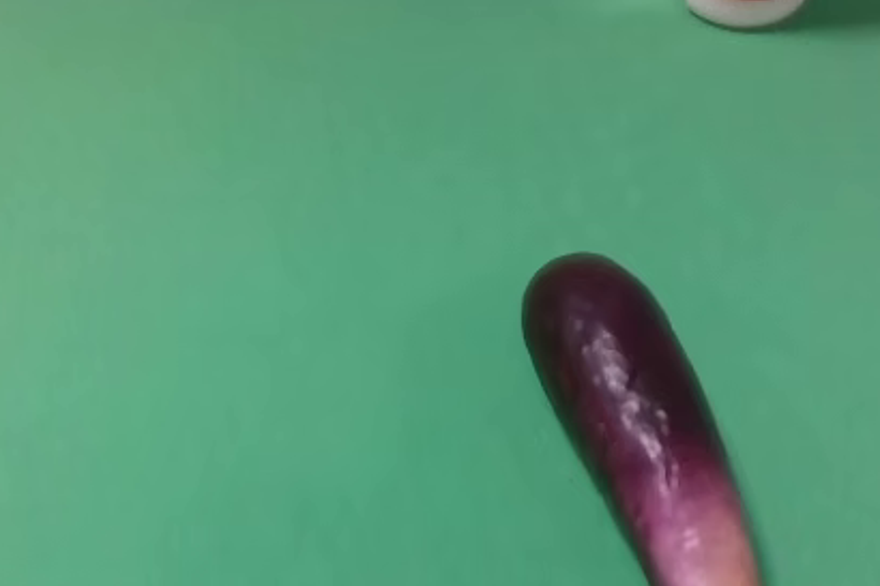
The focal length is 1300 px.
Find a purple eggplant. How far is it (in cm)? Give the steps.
Position in the image: (619, 378)
Opposite edges: (627, 537), (735, 485)
Size in the image = sqrt((735 - 627)^2 + (537 - 485)^2) = 120 px
Real size: about 3.0 cm
Depth = focal length * real size / size in the image = 1300 * 3.0 / 120 = 32.5 cm
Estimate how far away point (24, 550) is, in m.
0.354
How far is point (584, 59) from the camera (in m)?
0.468
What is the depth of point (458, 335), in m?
0.393
